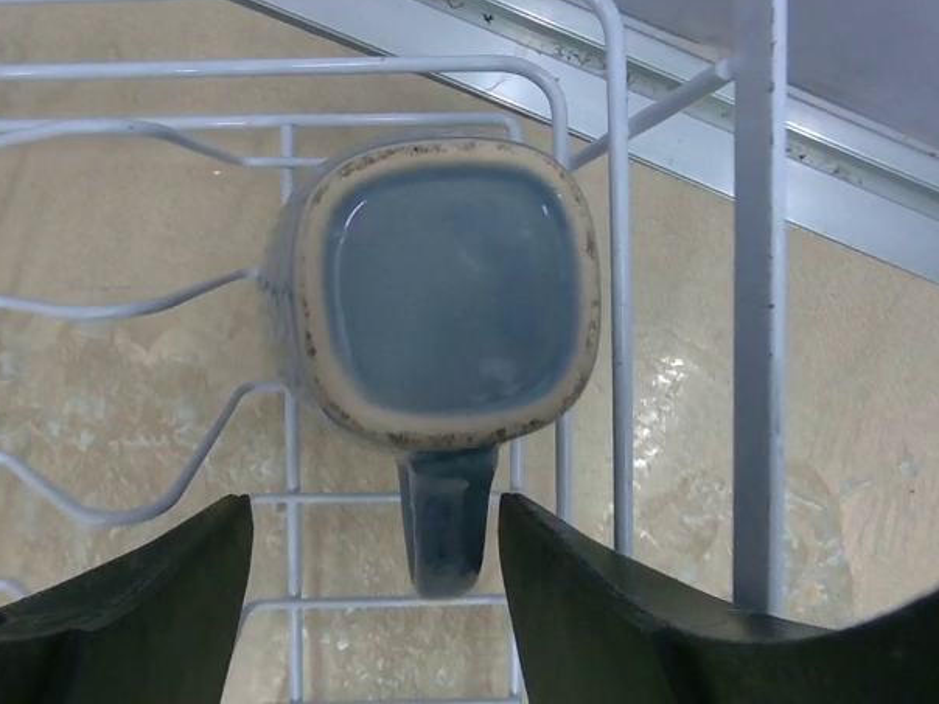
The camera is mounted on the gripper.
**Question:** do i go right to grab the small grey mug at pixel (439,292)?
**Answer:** Yes.

